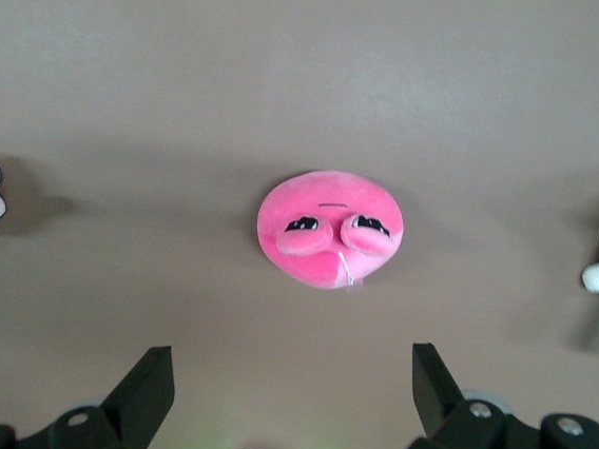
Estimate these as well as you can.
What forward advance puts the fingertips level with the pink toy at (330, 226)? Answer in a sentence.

For the fingertips to be even with the pink toy at (330, 226), the arm must advance 28.2 centimeters.

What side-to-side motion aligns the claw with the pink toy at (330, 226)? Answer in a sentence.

Compared with the fingertips, the pink toy at (330, 226) sits off to the side by 2.5 centimeters to the right.

